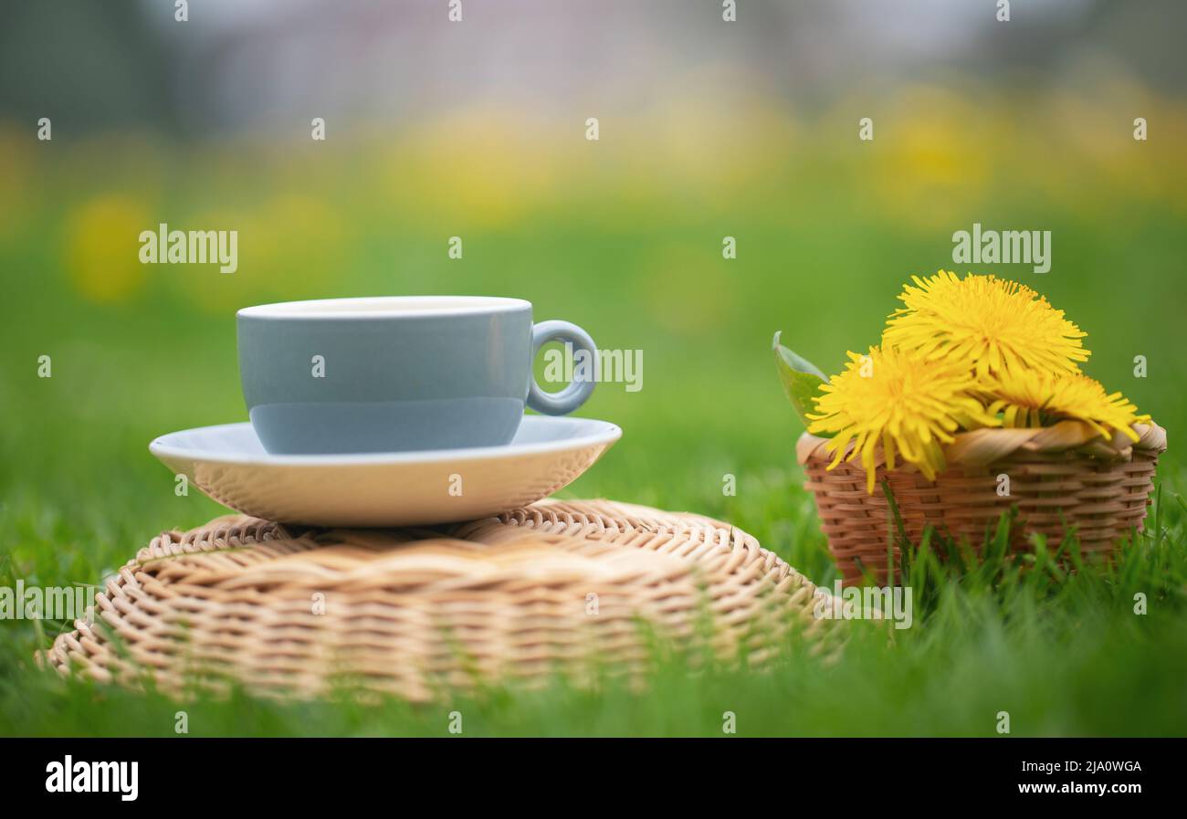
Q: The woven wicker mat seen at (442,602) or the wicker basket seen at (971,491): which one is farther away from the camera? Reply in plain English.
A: Of the woven wicker mat seen at (442,602) and the wicker basket seen at (971,491), the one sitting further away is the wicker basket.
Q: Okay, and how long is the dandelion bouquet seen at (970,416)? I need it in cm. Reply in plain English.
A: The physical length of the dandelion bouquet seen at (970,416) comes to roughly 13.3cm.
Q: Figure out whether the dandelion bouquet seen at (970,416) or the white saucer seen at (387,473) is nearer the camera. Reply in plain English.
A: Comparing how far the white saucer seen at (387,473) and the dandelion bouquet seen at (970,416) are from the camera, the nearer is the white saucer.
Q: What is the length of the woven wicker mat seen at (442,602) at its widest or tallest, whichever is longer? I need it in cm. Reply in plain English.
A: Judging from the image, the woven wicker mat seen at (442,602) is about 24.1cm long.
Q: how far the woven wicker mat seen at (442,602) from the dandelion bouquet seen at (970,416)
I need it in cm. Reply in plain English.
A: Measured point to point, the woven wicker mat seen at (442,602) and the dandelion bouquet seen at (970,416) are 21.0cm apart.
